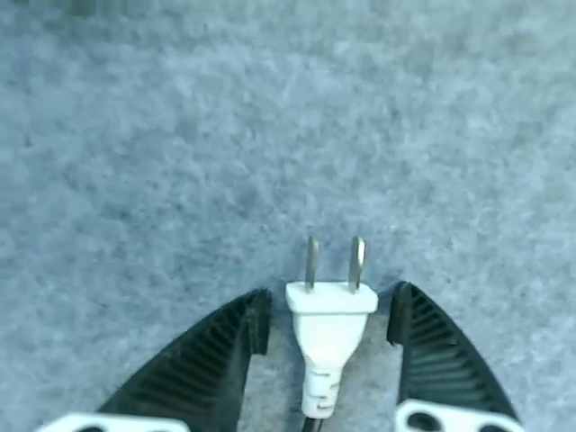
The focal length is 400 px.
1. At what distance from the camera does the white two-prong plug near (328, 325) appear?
Around 116 millimeters.
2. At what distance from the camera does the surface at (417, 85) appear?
Around 123 millimeters.
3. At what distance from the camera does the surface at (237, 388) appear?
Around 101 millimeters.
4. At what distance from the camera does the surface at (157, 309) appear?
Around 134 millimeters.
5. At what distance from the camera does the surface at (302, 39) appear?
Around 118 millimeters.
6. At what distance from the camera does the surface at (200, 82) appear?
Around 119 millimeters.
